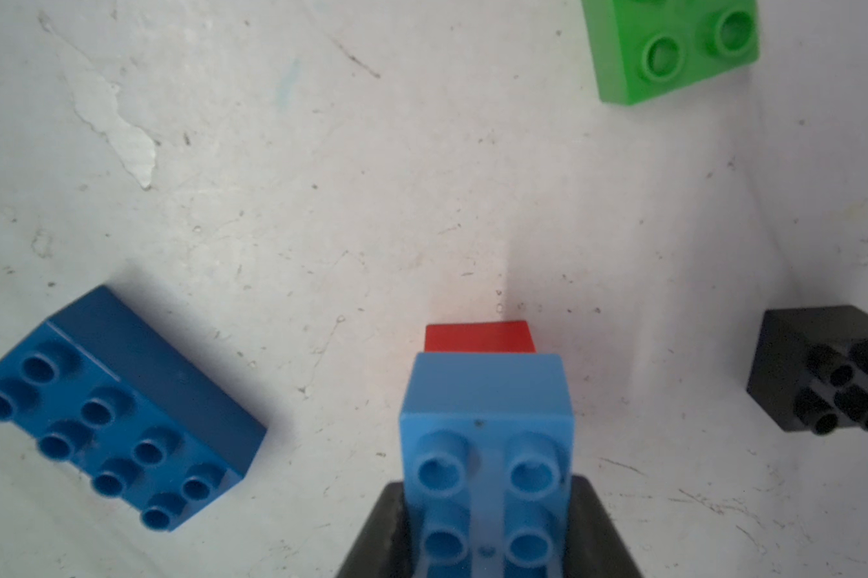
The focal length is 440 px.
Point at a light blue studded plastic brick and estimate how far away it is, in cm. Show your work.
Location: (486, 422)
Endpoints: (407, 503), (568, 503)
Apparent size = 568 - 407 = 161 px
Actual size ≈ 2.7 cm
Depth = focal length * actual size / apparent size = 440 * 2.7 / 161 = 7.4 cm
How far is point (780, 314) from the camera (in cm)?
14.2
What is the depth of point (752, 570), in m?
0.191
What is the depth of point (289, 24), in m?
0.105
